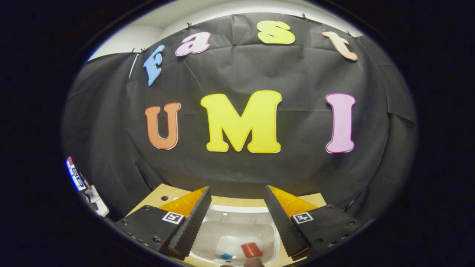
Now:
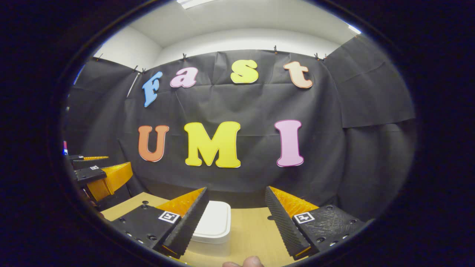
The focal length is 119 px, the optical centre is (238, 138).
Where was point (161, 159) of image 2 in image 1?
[176, 146]
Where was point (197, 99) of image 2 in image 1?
[215, 64]
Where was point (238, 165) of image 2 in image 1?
[277, 150]
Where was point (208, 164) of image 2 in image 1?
[238, 149]
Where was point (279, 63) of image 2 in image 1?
[315, 30]
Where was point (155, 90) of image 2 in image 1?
[158, 65]
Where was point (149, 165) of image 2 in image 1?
[163, 154]
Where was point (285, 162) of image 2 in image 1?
[335, 147]
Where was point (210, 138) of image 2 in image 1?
[240, 114]
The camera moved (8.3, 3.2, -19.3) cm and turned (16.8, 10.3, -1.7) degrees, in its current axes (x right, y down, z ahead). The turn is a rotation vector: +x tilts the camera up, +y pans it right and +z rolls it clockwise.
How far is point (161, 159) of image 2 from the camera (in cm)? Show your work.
Same point in image 1: (176, 146)
Lens distortion: too large to triangulate
Depth by eye ≈ 68.3 cm
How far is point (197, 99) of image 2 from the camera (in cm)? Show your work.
Same point in image 1: (215, 64)
Lens distortion: too large to triangulate
Depth by eye ≈ 73.0 cm
